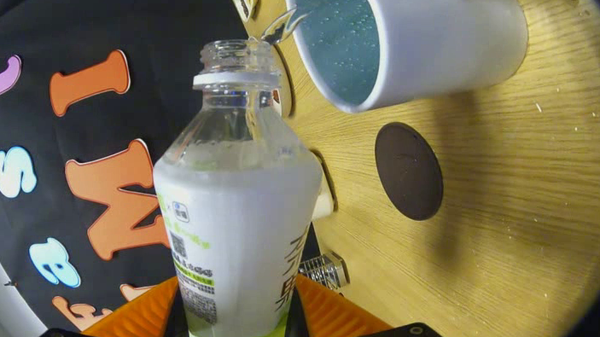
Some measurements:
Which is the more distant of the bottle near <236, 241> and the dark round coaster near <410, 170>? The dark round coaster
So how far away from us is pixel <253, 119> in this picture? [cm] 9.0 cm
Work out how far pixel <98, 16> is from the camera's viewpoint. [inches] 22.4 in
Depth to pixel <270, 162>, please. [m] 0.084 m
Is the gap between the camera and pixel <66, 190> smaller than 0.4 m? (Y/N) N
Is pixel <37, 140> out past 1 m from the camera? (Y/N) N
